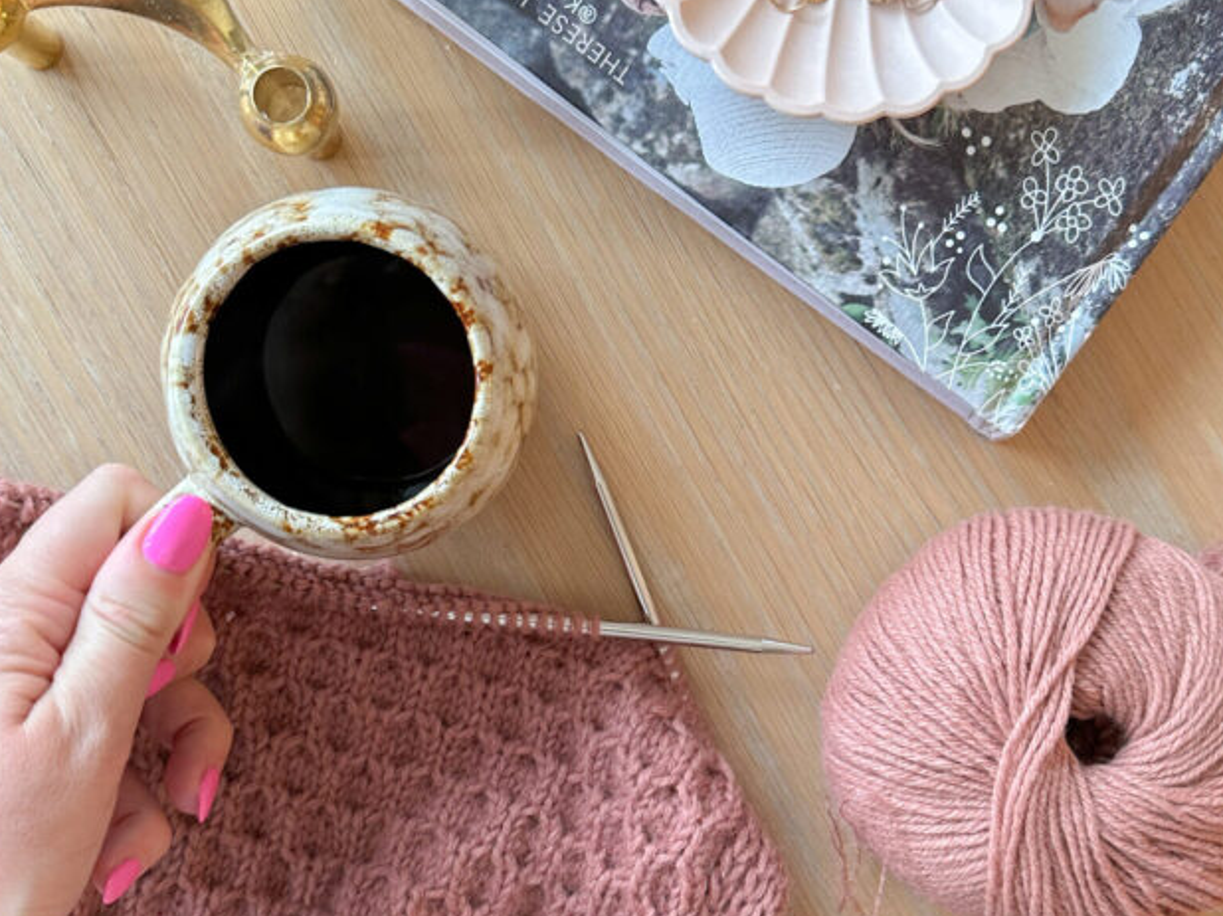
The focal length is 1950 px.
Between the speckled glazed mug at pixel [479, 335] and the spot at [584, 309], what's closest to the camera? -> The speckled glazed mug at pixel [479, 335], by the look of it.
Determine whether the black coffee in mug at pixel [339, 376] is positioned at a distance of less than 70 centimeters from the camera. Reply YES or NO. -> YES
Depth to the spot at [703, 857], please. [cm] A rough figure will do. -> Estimated at 54 centimeters.
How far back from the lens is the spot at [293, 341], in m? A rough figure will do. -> The depth is 0.50 meters.
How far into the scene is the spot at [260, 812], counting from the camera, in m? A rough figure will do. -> The depth is 0.54 meters.
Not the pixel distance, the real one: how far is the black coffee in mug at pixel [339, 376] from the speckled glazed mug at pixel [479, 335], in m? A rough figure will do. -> Roughly 0.05 meters in a straight line.
